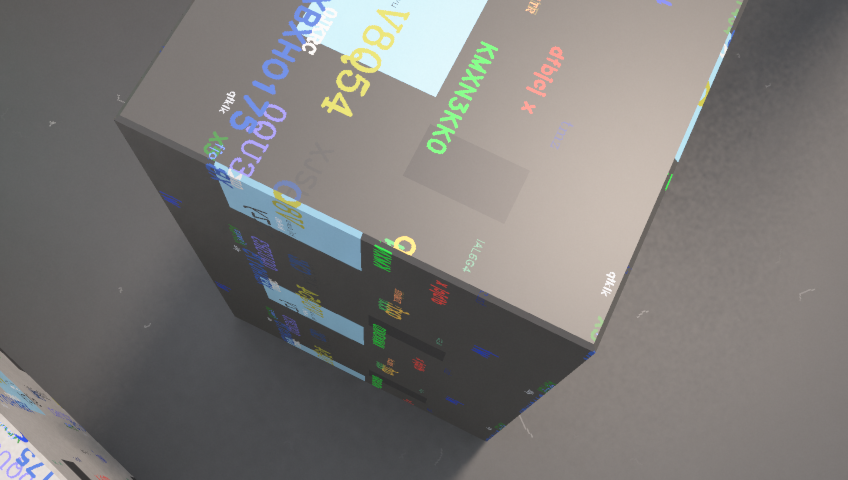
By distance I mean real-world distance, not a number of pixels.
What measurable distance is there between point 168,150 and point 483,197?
4.6cm

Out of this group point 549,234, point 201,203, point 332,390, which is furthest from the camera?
point 332,390

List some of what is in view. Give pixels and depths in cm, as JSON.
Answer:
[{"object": "box", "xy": [427, 175], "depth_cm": 13.5}]

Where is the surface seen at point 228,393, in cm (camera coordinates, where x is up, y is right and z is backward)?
(-4.1, -5.2, -25.2)

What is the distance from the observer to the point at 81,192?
0.27m

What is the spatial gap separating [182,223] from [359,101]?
0.189ft

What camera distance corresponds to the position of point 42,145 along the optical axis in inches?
10.65

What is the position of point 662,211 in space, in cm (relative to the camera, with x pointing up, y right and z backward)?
(0.8, 7.0, -27.5)

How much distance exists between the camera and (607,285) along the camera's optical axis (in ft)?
0.43

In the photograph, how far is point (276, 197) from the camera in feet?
0.44

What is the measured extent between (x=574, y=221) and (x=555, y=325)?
0.051 ft

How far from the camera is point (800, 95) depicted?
0.947 ft

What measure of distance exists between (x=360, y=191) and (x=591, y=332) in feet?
0.12

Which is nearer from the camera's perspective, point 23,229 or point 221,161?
point 221,161

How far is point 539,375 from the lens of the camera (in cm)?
15.7

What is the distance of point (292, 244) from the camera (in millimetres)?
154

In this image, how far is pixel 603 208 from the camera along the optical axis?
13.5cm

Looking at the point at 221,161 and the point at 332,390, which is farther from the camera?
the point at 332,390
